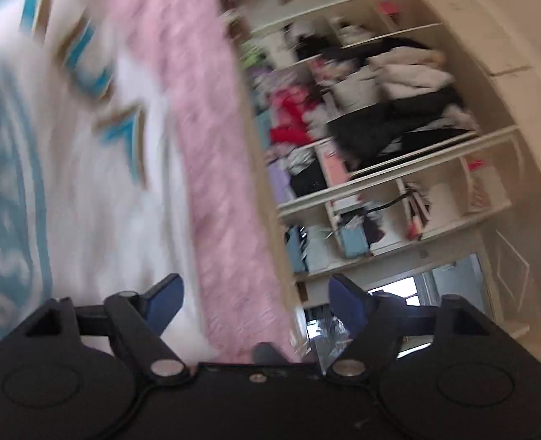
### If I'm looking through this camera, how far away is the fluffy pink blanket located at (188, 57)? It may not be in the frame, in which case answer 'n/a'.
Relative to the camera, the fluffy pink blanket located at (188, 57) sits at a depth of 0.41 m.

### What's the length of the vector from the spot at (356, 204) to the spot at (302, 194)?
Measured point to point, the spot at (356, 204) and the spot at (302, 194) are 0.38 m apart.

